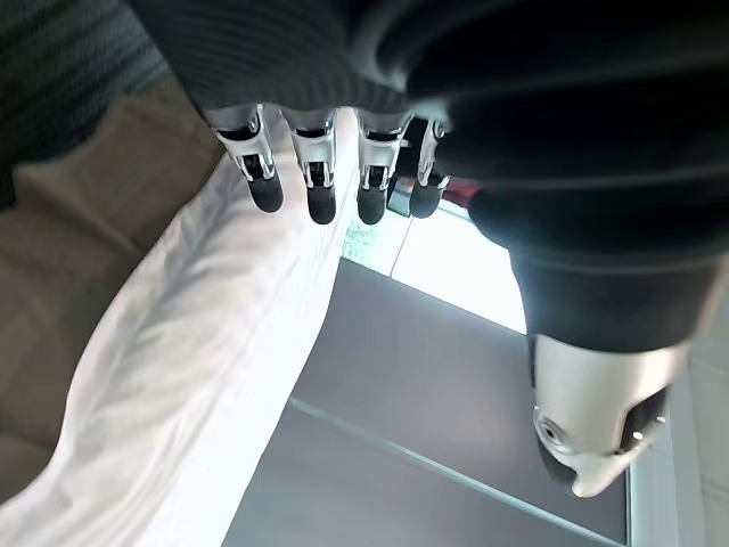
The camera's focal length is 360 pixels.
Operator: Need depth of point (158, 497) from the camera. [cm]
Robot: 42.2 centimeters.
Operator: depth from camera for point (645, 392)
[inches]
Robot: About 3.7 inches from the camera.
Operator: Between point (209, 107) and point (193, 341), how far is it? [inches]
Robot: Approximately 15.9 inches.
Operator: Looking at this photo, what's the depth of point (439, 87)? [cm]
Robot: Maybe 6.4 centimeters.
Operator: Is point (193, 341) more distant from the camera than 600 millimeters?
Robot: no
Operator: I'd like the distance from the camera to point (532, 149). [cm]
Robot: 6.4 centimeters.
